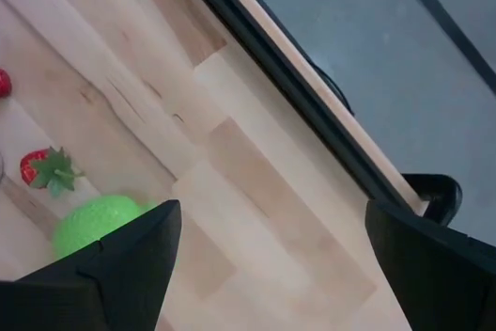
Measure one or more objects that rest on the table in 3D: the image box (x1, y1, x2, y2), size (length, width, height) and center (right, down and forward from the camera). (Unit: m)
red strawberry: [20, 148, 83, 197], [0.035, 0.031, 0.032], [-0.155, 0.005, 0.244] m

